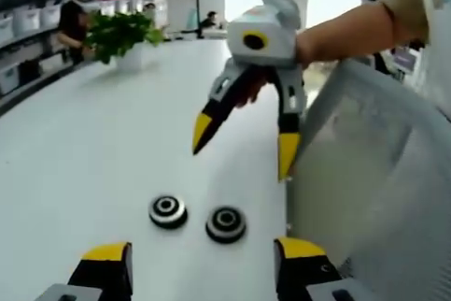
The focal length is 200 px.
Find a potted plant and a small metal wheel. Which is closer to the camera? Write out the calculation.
Potted plant: at (116, 35), depth ≈ 64.4 cm
Small metal wheel: at (168, 214), depth ≈ 21.1 cm
Compare the depths: 21.1 < 64.4
Answer: small metal wheel
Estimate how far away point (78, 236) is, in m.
0.200
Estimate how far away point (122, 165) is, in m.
0.306
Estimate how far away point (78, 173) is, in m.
0.293
